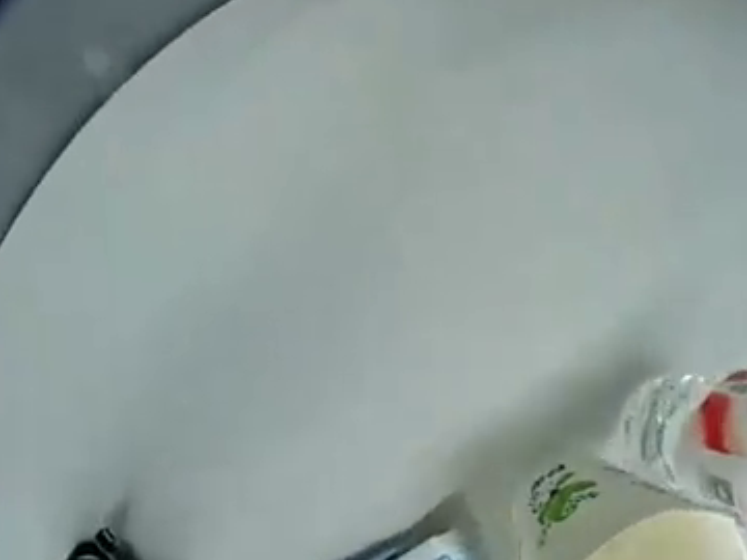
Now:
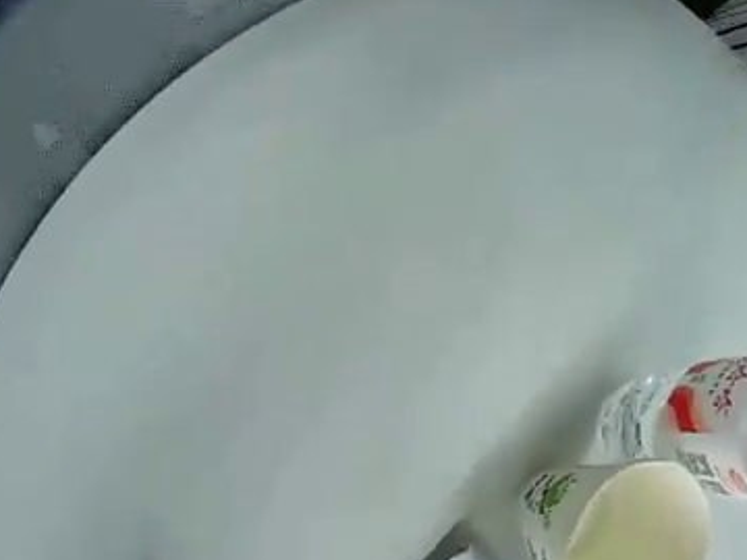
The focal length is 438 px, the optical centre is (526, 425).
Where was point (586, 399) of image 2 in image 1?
[608, 383]
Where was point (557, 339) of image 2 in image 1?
[588, 314]
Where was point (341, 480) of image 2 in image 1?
[328, 434]
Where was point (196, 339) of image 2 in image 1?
[199, 267]
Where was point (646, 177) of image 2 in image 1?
[714, 156]
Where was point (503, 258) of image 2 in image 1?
[541, 217]
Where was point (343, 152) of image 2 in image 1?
[382, 86]
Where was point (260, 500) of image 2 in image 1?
[242, 444]
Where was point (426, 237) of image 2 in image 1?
[459, 184]
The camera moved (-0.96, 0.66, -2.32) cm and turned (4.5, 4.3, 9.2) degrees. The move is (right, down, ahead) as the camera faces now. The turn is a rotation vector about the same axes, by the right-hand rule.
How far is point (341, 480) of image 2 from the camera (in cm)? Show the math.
In image 1: (328, 434)
Lens distortion: too large to triangulate
Estimated depth ≈ 19.5 cm
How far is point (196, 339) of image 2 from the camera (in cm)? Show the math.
In image 1: (199, 267)
Lens distortion: too large to triangulate
Estimated depth ≈ 16.8 cm
